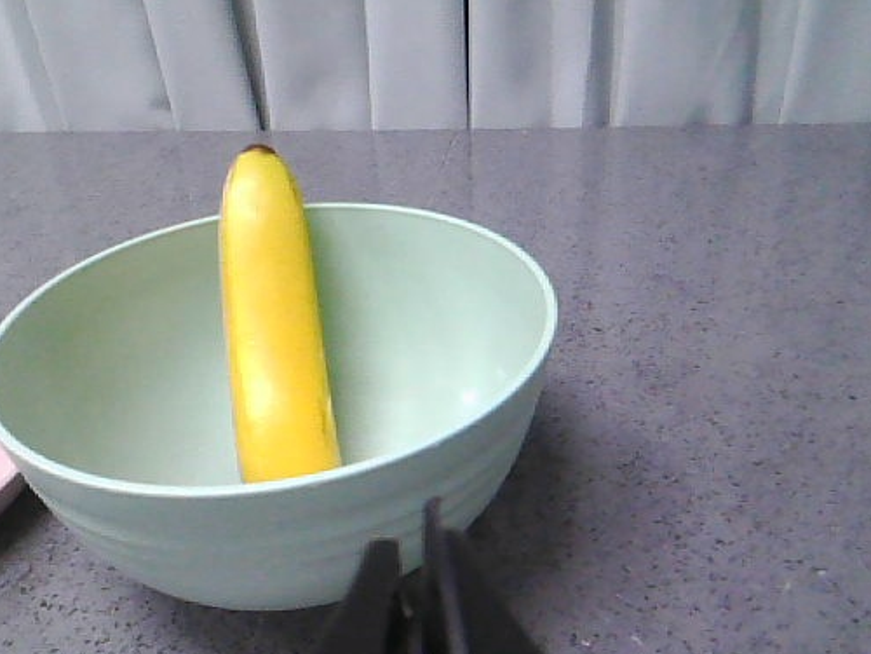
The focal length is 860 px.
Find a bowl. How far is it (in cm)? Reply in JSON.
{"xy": [425, 476], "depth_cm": 24.1}
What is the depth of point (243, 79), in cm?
79.8
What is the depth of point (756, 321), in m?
0.465
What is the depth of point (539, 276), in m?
0.312
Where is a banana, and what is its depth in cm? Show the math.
Pixel: (276, 327)
Opposite edges: (223, 318), (320, 306)
Size in the image = sqrt((320 - 223)**2 + (318 - 306)**2) = 98 px
Physical size ~ 3.9 cm
Depth = focal length * physical size / size in the image = 860 * 3.9 / 98 = 34.2 cm
